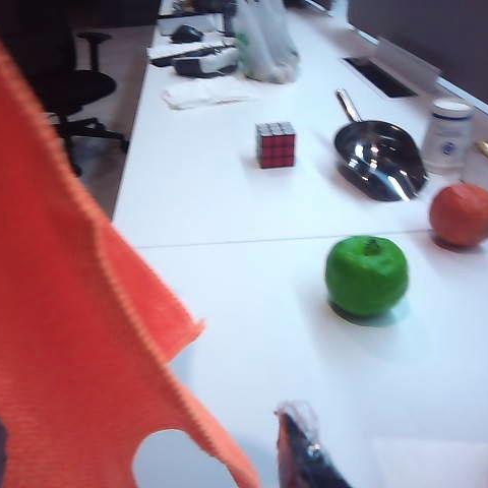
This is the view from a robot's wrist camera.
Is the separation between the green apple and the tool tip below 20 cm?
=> No.
